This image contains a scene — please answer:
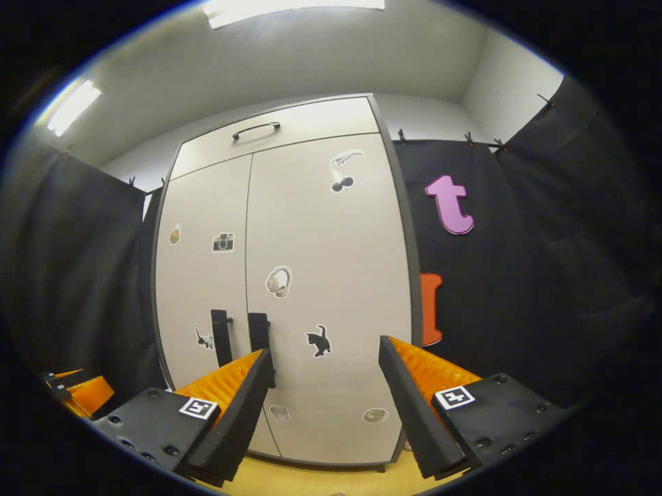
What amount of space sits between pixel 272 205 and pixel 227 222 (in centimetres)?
9.8

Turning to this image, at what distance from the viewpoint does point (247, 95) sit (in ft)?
4.859

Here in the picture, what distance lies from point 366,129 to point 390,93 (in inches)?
78.73

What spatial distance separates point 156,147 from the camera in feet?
5.068

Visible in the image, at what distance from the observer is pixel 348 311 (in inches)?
12.41

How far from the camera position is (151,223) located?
988 mm

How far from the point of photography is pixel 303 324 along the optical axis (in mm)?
323

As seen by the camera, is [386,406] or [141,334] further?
[141,334]

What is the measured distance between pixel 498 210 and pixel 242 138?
0.987 metres

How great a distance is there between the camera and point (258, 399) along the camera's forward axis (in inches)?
3.79

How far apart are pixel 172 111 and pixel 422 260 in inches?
97.80

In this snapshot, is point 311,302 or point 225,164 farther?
point 225,164

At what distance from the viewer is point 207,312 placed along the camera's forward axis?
353 millimetres

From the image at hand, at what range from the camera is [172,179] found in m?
0.440

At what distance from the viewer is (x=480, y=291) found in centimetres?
70.6

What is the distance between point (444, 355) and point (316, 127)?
0.942 metres

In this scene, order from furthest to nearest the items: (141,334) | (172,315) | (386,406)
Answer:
1. (141,334)
2. (172,315)
3. (386,406)

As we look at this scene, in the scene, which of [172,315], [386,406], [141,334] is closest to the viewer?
[386,406]

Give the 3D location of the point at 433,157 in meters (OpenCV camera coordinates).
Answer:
(0.466, -0.464, 0.845)

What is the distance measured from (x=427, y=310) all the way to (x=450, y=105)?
7.357 ft

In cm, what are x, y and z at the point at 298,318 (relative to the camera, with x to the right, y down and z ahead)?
(-5.0, 12.5, 32.6)

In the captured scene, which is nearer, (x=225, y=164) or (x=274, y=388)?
(x=274, y=388)

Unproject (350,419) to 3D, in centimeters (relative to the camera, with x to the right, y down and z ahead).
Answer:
(4.1, 34.6, 27.9)
